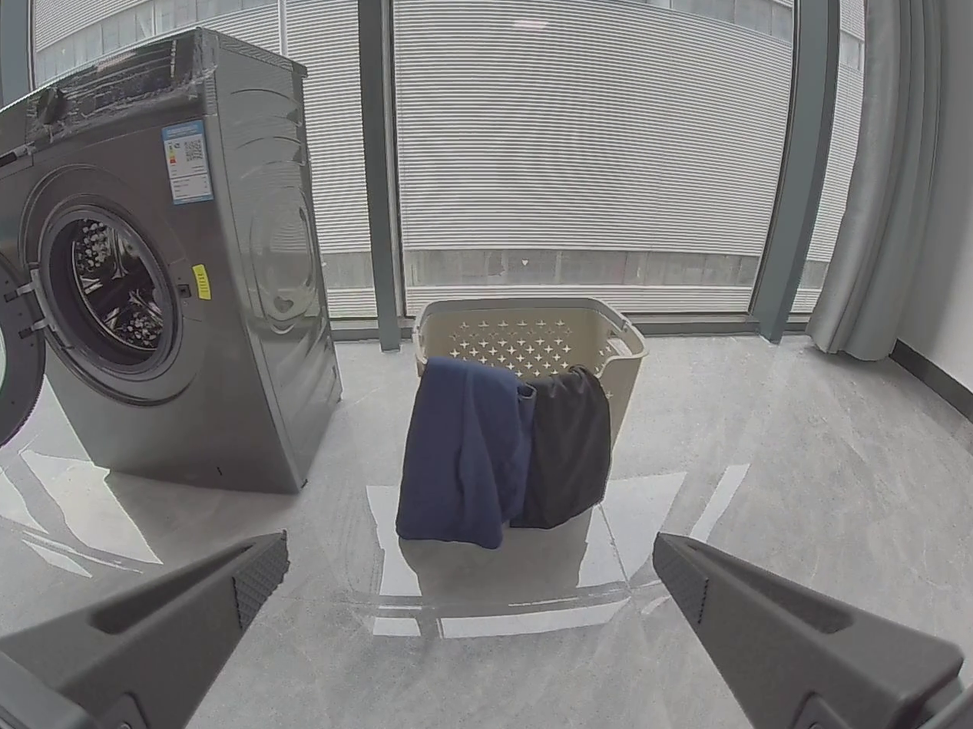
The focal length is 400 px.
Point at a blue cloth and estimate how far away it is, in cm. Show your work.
Location: (467, 458)
Endpoints: (406, 445), (528, 461)
Apparent size = √((528 - 406)² + (461 - 445)²) = 123 px
Physical size ≈ 19.0 cm
Depth = focal length · physical size / apparent size = 400 · 19.0 / 123 = 61.8 cm
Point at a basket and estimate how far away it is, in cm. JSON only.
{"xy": [528, 335], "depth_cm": 83.3}
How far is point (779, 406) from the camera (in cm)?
100.6
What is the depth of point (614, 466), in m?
0.848
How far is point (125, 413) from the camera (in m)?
0.664
